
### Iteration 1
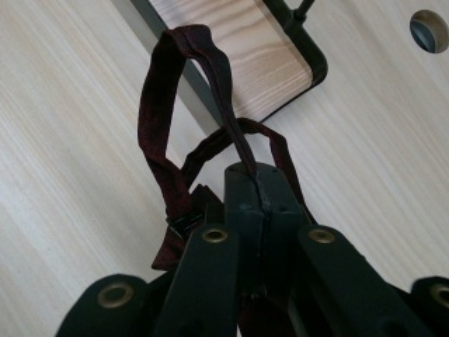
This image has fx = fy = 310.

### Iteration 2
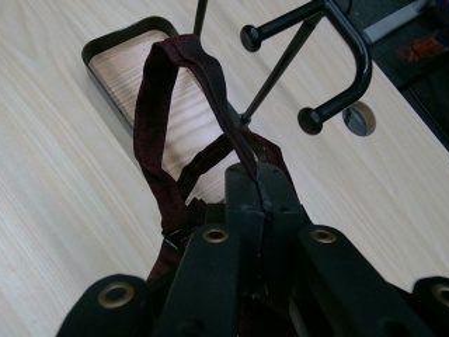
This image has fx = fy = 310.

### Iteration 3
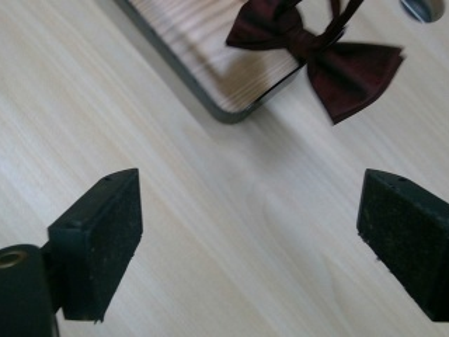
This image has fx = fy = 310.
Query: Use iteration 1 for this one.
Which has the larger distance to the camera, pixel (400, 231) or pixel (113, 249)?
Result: Pixel (400, 231).
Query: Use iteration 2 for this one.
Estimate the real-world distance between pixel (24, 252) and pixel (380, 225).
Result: Approx. 14.4 inches.
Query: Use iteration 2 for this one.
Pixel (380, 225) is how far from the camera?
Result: Approx. 14.0 inches.
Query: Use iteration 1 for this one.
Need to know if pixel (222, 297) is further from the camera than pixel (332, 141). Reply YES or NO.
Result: NO.
